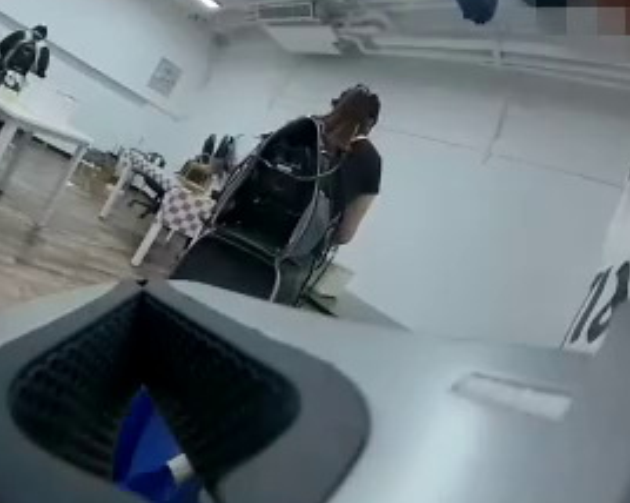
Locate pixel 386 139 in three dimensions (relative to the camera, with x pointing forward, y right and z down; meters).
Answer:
(3.751, 0.767, -1.067)

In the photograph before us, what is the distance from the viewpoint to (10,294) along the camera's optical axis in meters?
1.33

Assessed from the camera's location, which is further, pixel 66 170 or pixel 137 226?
pixel 137 226

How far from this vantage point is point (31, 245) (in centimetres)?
181.2

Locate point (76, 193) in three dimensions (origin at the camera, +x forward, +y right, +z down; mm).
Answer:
(3266, -2500, -474)

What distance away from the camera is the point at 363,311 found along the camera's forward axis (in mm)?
1959

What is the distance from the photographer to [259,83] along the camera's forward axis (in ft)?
15.97

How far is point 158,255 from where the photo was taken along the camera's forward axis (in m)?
3.29

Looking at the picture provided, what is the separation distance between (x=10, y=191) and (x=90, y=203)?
1.22m

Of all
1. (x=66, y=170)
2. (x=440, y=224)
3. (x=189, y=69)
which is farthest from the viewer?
(x=189, y=69)

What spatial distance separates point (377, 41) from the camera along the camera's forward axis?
10.923 feet

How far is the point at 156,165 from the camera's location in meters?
3.19

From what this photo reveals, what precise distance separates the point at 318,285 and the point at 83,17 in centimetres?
484.6

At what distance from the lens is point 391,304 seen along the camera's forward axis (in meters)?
3.38

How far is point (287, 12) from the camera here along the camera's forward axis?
11.803ft

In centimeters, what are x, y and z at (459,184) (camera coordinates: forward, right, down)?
(331.1, 126.0, -50.1)

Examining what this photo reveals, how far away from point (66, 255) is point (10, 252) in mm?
498

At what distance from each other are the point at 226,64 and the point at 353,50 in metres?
2.49

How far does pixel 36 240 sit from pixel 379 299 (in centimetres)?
278.7

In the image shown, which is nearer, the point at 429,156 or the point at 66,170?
the point at 66,170

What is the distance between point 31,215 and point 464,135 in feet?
12.28

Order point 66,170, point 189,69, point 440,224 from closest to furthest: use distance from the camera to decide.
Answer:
point 66,170
point 440,224
point 189,69

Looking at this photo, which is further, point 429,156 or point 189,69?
point 189,69
